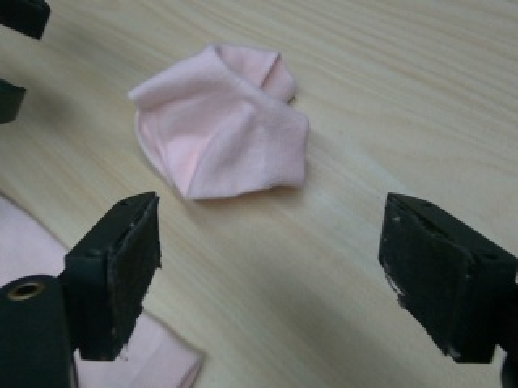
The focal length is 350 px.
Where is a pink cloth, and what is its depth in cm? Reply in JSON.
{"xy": [220, 131], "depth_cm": 16.4}
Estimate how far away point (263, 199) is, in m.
0.172
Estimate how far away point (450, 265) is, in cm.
7.1
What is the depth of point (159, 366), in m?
0.148
